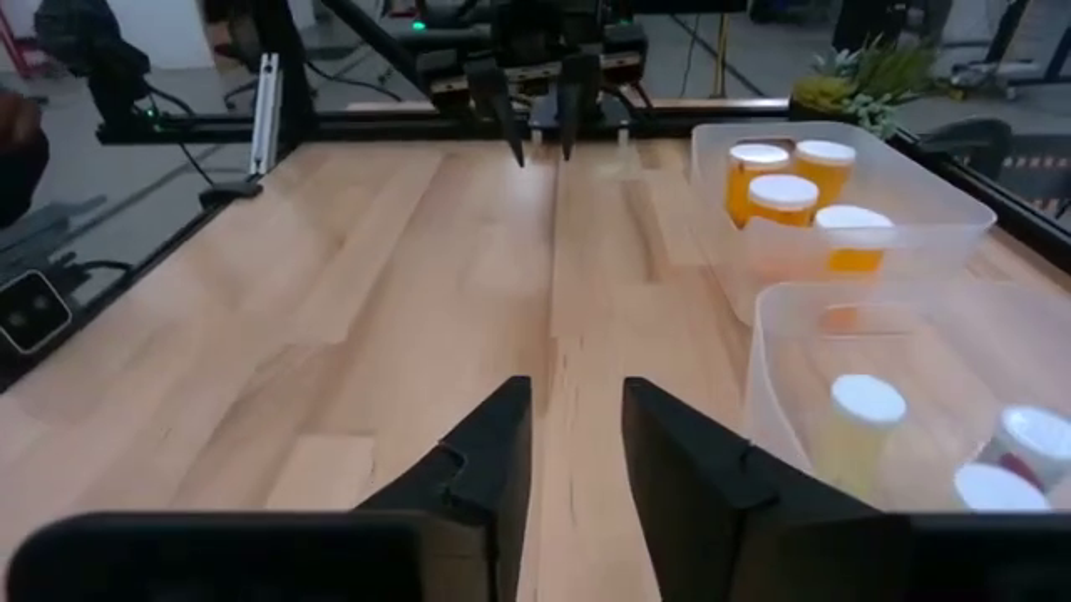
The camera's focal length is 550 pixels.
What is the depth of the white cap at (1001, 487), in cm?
18.1
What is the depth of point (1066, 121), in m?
3.034
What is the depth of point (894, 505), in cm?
25.1
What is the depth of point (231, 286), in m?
0.420
